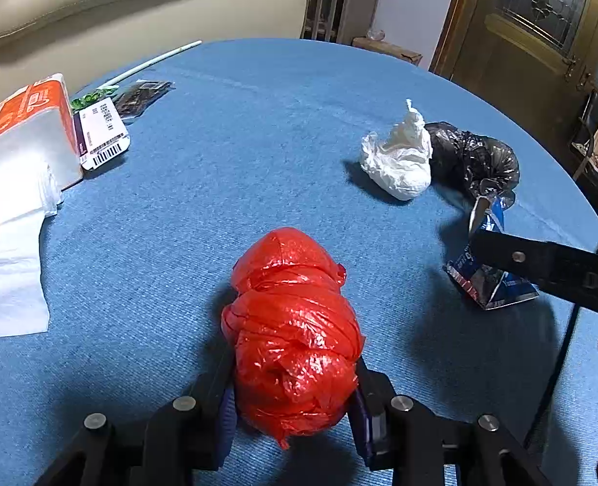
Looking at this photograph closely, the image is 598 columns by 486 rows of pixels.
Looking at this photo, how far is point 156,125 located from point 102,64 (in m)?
0.270

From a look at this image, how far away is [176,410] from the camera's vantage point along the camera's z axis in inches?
2.60

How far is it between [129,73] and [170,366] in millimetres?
426

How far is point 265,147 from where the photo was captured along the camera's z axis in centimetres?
23.2

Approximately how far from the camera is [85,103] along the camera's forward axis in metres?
0.257

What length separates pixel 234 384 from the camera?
0.274 ft

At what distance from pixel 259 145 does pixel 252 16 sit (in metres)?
0.569

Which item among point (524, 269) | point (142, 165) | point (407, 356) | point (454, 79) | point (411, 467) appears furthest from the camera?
point (454, 79)

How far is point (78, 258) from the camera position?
145mm

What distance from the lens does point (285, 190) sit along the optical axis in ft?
0.658

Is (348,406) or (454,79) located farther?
(454,79)

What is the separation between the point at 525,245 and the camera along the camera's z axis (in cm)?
11.4

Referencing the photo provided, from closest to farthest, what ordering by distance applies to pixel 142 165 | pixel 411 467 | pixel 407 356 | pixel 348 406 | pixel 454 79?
pixel 411 467
pixel 348 406
pixel 407 356
pixel 142 165
pixel 454 79

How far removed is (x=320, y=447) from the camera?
4.09 inches

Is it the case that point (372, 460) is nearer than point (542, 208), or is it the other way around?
point (372, 460)

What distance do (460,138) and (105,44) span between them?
50.3cm

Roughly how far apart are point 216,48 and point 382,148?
0.420 m

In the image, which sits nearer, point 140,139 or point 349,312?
point 349,312

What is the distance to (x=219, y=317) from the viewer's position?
13.7 centimetres

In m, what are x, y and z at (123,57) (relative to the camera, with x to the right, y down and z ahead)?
(-0.283, -0.319, 0.366)

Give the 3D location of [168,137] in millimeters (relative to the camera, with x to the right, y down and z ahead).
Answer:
(-111, -93, 231)

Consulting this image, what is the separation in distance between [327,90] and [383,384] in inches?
13.52

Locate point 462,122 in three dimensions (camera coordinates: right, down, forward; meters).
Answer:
(0.237, -0.181, 0.366)
